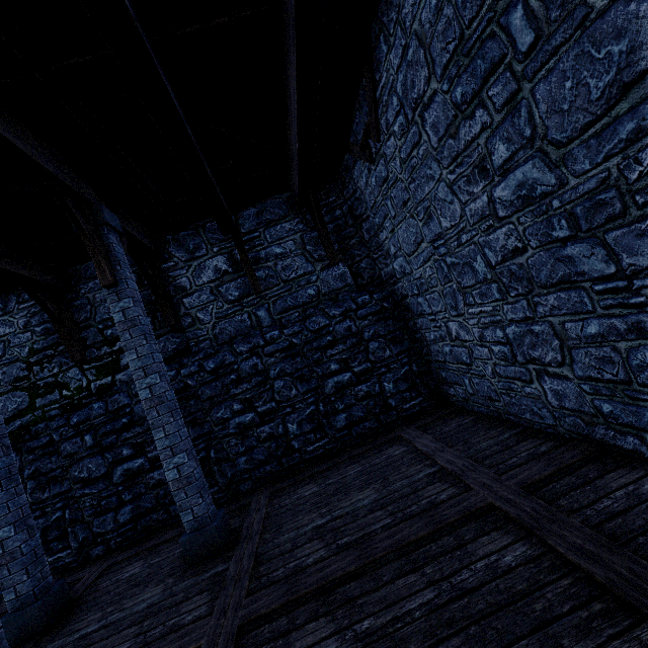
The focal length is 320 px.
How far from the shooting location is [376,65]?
15.7ft

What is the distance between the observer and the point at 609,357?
2.98 meters

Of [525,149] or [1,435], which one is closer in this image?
[525,149]

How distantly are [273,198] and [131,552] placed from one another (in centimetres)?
771

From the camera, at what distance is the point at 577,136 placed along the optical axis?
252cm

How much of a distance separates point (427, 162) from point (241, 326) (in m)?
4.98

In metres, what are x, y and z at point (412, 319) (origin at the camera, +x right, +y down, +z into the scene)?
(1.96, -0.10, 7.18)

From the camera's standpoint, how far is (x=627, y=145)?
224 centimetres

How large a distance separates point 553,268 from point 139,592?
6.38 metres

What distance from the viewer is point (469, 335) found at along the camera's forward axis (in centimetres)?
516

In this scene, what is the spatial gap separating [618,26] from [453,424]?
521cm

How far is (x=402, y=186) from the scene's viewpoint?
17.7ft

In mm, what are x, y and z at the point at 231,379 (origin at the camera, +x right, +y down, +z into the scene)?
(-1964, 1170, 6867)

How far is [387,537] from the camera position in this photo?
10.9 feet

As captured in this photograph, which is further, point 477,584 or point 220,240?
point 220,240

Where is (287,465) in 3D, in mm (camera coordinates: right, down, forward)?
(-754, 2881, 6609)

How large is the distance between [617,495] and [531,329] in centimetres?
175

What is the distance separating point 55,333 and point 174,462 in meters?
4.94

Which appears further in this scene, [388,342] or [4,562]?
[388,342]

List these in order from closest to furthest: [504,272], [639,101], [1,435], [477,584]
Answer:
[639,101] → [477,584] → [504,272] → [1,435]

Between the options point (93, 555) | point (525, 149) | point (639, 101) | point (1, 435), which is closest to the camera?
point (639, 101)

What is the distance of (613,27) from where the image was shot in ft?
6.81

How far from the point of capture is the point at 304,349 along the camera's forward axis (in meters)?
7.11
